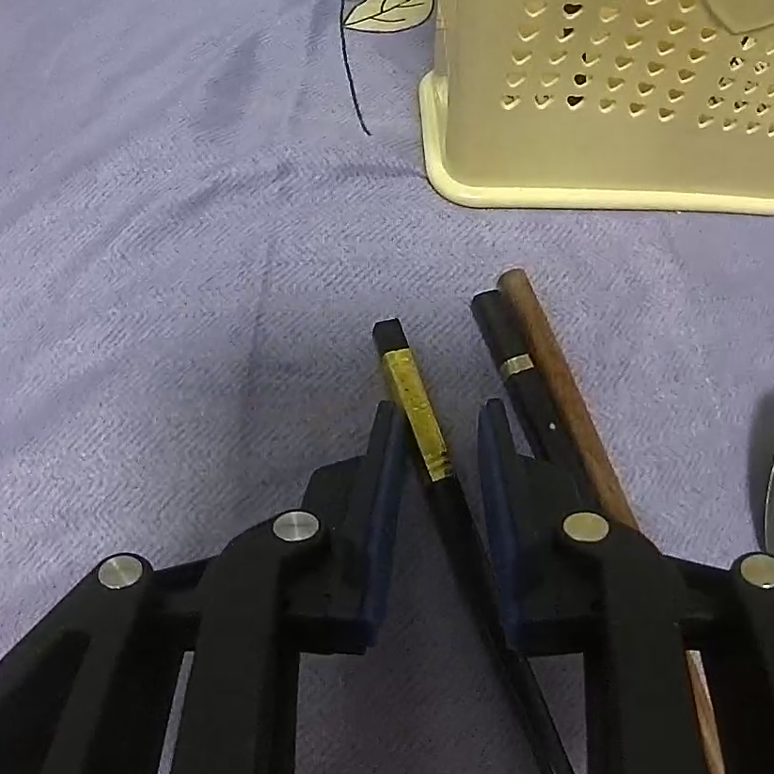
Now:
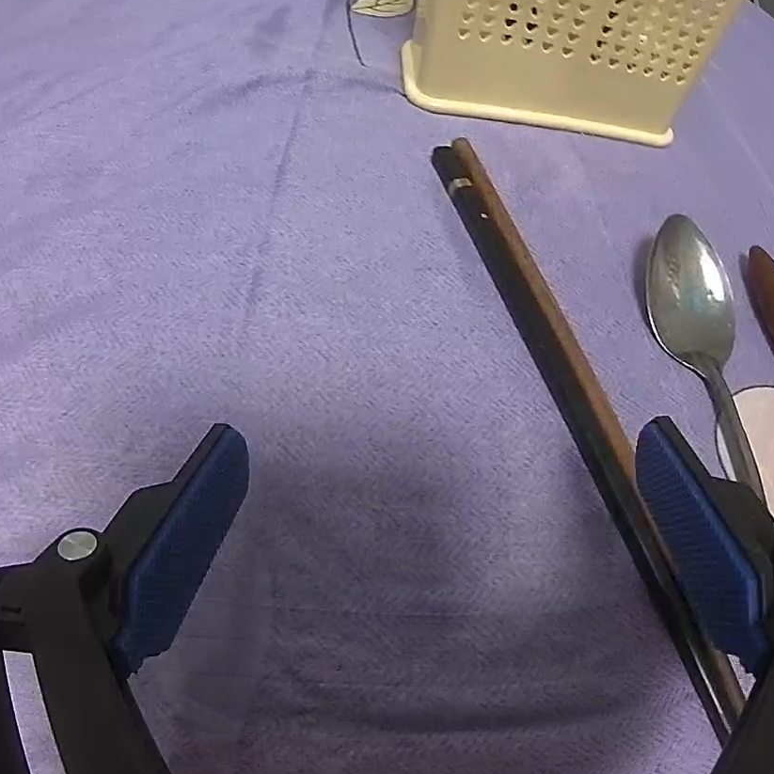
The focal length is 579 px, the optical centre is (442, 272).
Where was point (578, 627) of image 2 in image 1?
out of view
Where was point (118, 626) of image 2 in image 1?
on the gripper
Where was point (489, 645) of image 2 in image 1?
out of view
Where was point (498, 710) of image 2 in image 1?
out of view
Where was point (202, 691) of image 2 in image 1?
out of view
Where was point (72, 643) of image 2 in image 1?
on the gripper
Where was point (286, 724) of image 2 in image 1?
out of view
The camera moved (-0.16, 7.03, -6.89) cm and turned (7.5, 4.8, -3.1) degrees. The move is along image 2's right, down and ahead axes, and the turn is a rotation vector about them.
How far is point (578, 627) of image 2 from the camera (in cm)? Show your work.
Same point in image 1: out of view, so can't triangulate
Depth ≈ 11.5 cm
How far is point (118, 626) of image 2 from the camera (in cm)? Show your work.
Same point in image 1: it moves with the camera, so can't triangulate
Depth ≈ 5.7 cm
